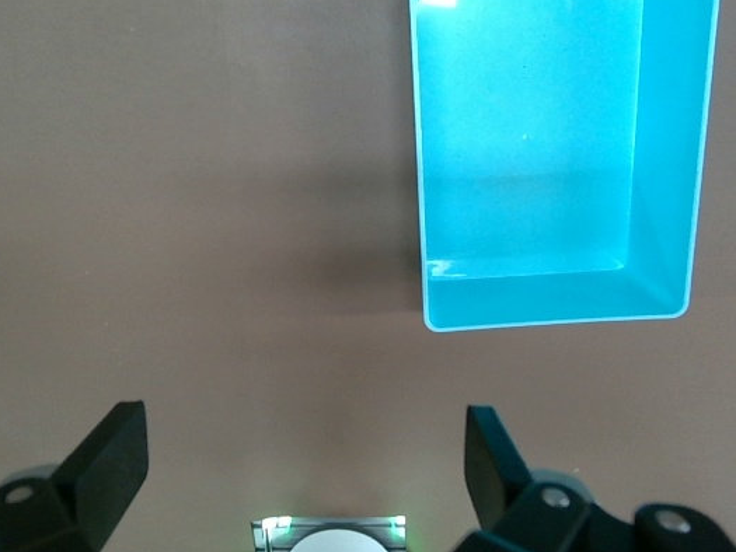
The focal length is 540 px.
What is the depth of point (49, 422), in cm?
66.6
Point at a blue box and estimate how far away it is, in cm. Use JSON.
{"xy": [562, 62], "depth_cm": 53.2}
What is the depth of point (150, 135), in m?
0.566
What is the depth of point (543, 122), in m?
0.548
